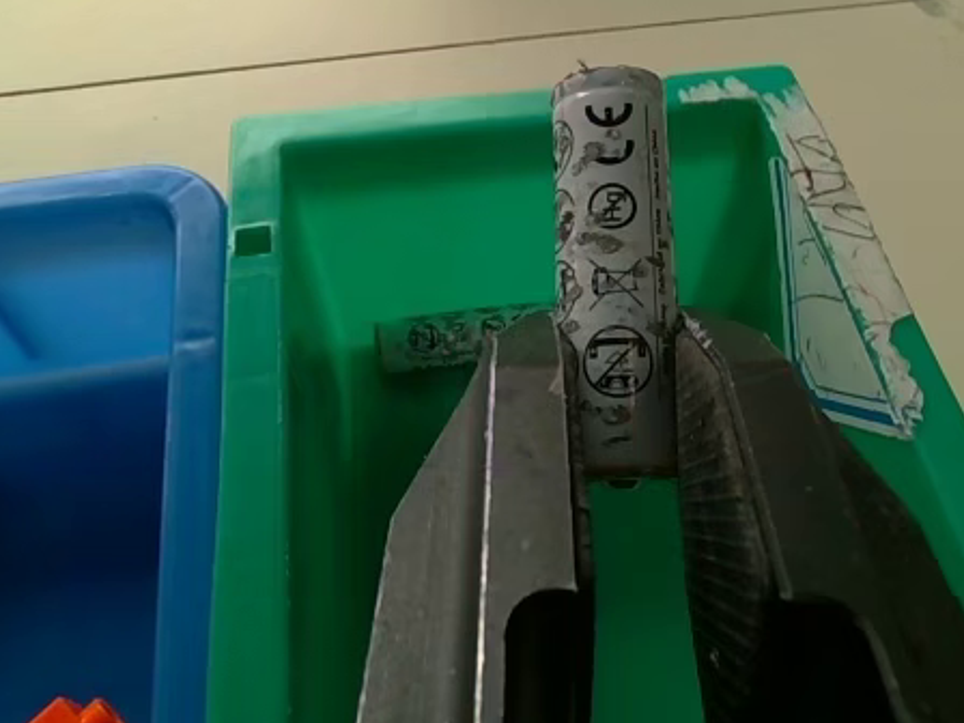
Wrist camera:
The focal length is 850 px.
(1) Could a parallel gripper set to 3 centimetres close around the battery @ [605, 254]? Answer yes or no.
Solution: Yes
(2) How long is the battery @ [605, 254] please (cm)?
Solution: 4.7
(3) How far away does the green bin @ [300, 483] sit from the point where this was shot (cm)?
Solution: 13.9
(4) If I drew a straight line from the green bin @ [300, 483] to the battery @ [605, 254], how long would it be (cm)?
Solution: 7.2
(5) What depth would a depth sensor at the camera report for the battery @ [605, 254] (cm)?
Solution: 9.4
